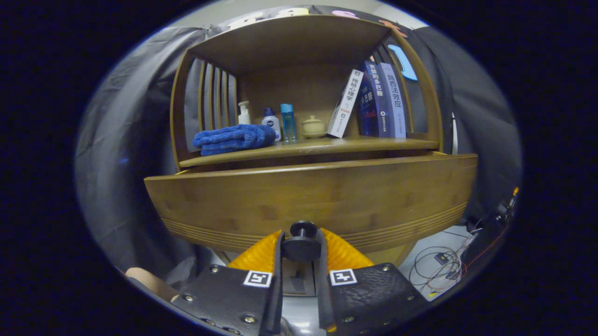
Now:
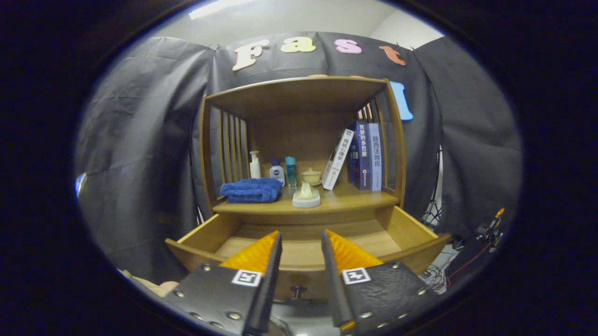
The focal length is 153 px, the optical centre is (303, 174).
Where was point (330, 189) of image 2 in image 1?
[338, 136]
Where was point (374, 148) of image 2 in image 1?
[391, 86]
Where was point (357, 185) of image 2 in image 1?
[374, 132]
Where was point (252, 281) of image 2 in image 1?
on the gripper
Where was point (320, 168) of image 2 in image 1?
[325, 118]
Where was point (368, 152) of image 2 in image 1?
[384, 91]
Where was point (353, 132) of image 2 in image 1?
[362, 73]
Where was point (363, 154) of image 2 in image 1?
[379, 93]
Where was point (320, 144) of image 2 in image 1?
[323, 96]
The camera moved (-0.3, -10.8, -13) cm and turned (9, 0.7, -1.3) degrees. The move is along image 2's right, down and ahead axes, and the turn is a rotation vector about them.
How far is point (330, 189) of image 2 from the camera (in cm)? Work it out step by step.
Same point in image 1: (338, 136)
Lens distortion: too large to triangulate
Estimated depth ≈ 53.4 cm
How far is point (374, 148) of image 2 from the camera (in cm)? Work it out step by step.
Same point in image 1: (391, 86)
Lens distortion: too large to triangulate
Estimated depth ≈ 44.5 cm
